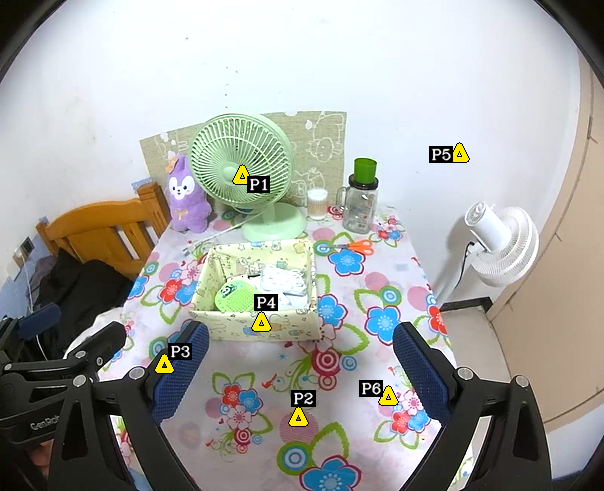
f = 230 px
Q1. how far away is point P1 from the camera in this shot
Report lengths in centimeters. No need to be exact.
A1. 39

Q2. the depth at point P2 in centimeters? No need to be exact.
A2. 29

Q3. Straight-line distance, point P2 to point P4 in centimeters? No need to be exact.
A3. 16

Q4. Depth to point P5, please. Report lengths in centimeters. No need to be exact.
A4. 54

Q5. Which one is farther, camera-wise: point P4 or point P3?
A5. point P4

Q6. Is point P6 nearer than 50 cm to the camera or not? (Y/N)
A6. Y

